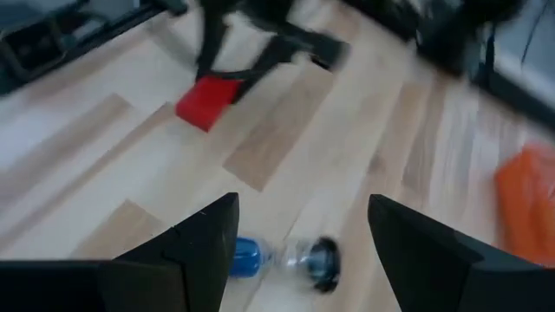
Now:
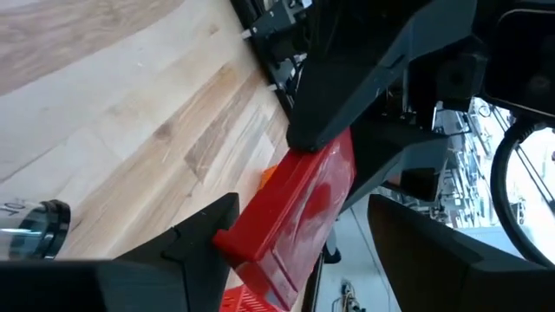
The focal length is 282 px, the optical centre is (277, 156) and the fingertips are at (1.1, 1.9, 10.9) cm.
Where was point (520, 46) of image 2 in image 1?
out of view
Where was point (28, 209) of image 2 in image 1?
[309, 245]
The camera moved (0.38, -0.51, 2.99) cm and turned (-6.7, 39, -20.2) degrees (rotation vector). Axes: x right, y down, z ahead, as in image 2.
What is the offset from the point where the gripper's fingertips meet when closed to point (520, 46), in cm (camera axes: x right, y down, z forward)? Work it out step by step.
Match in image 1: out of view, so can't triangulate
Estimated depth ≈ 12.2 cm
Right of the camera = (x - centre x) · depth / focal length = (520 - 277) · 12.2 / 282 = 10.5 cm
Down from the camera = (y - centre y) · depth / focal length = (46 - 156) · 12.2 / 282 = -4.8 cm
Offset = (right, down, depth) - fingertips = (10.5, -4.8, 12.2) - (1.1, 1.9, 10.9) = (9.4, -6.7, 1.3) cm
Would the fingertips close on that exact spot? no
